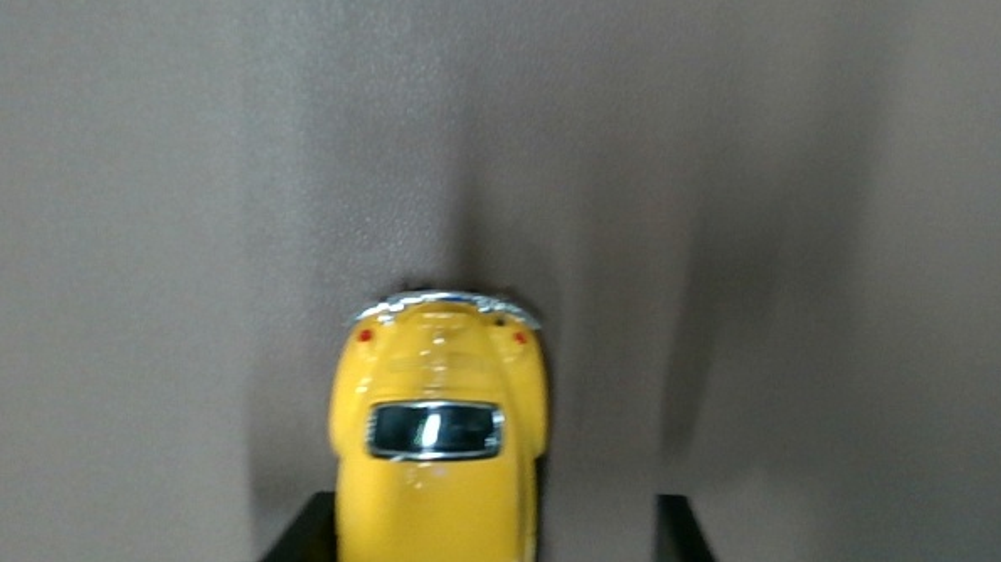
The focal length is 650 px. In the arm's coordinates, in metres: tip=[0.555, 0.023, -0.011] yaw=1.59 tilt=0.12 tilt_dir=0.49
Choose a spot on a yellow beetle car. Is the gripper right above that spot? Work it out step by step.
Yellow beetle car: pixel (438, 510)
Where the gripper would land: (502, 519)
Offset right in the picture ≈ -0.010 m
Offset up in the picture ≈ 0.026 m
Picture right, in the arm's axes = (cos(yaw), sin(yaw)) = (cos(1.59), sin(1.59)) = (-0.019, 1.000)
Picture up, in the arm's axes = (-sin(yaw), cos(yaw)) = (-1.000, -0.019)
Move = offset right × picture right + offset up × picture up = -0.010 × (-0.019, 1.000) + 0.026 × (-1.000, -0.019) = (-0.026, -0.010) m
Goal = tip + move = (0.555, 0.023) + (-0.026, -0.010) = (0.529, 0.013) m
Distance to move = √((-0.026)² + (-0.010)²) = 0.028 m
Lined up (within 0.02 m)? 0.028 ≥ 0.02, so no
